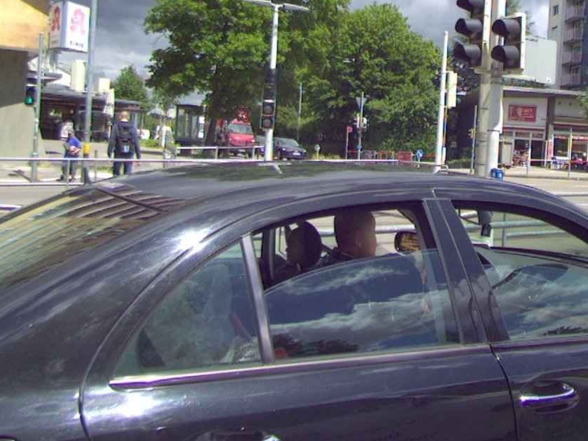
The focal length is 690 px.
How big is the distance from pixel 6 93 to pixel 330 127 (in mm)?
49020

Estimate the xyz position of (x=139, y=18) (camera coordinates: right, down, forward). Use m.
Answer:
(-6.61, -8.40, 30.18)

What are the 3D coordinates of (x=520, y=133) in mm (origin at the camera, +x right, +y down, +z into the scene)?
(19334, -7023, 56805)

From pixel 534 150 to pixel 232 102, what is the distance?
3811 cm

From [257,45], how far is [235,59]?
1.27m

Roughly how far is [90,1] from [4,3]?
1102 cm

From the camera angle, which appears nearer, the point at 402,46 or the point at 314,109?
the point at 402,46

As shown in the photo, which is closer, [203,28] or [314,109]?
[203,28]

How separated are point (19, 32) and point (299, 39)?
14.6 meters

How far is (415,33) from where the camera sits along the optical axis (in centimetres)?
6307

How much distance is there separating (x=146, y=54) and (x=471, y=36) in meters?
27.3

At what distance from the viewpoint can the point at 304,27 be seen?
2972cm

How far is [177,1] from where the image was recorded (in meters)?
28.6

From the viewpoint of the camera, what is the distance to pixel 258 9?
96.8 feet

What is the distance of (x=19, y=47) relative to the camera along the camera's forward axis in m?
25.0

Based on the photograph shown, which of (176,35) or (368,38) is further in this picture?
(368,38)

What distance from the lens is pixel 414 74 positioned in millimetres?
62771

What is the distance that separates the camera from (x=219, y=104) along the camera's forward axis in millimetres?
31595

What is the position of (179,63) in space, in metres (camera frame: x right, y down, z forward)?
(-4.90, -6.58, 30.34)

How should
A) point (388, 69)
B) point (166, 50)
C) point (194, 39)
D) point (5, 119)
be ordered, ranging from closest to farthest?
point (5, 119) → point (194, 39) → point (166, 50) → point (388, 69)

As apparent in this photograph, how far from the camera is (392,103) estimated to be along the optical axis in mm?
58675

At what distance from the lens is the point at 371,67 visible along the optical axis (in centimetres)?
6065

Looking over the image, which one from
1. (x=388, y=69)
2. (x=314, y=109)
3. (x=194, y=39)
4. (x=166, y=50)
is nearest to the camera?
(x=194, y=39)
